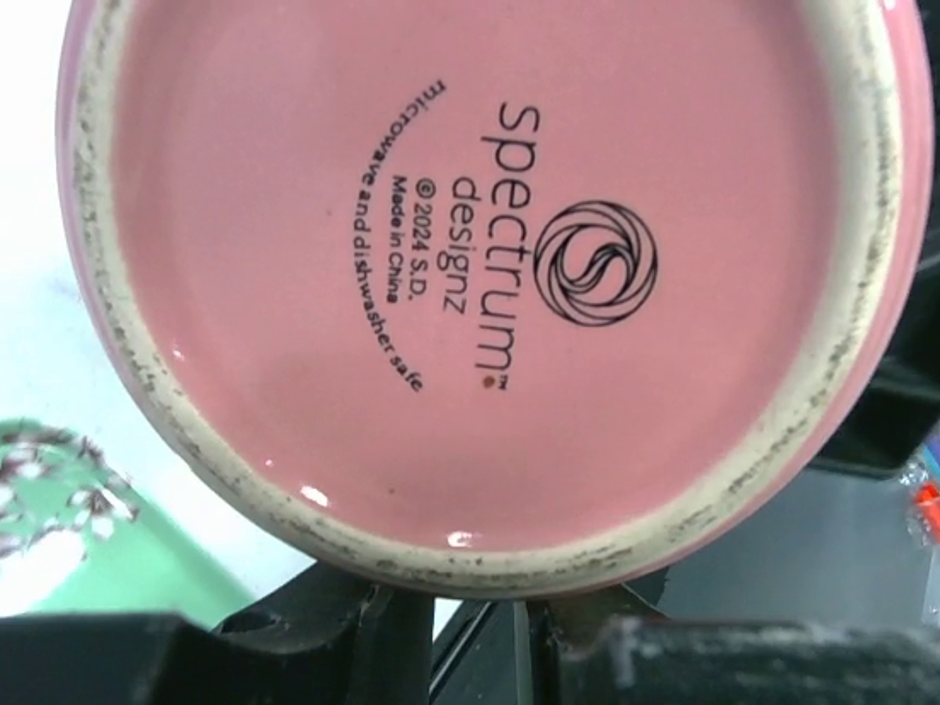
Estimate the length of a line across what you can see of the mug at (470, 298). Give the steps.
Real span ≈ 9.4 cm
Opposite edges: (85, 298), (903, 298)
Apparent span = 903 - 85 = 818 px
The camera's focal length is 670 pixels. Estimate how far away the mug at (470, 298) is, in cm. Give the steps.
Depth = focal length · real span / apparent span = 670 · 9.4 / 818 = 7.7 cm
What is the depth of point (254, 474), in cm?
8.3
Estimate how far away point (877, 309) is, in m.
0.073
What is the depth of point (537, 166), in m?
0.073
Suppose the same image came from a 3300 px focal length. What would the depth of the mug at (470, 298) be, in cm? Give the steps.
Depth = focal length · real span / apparent span = 3300 · 9.4 / 818 = 37.9 cm
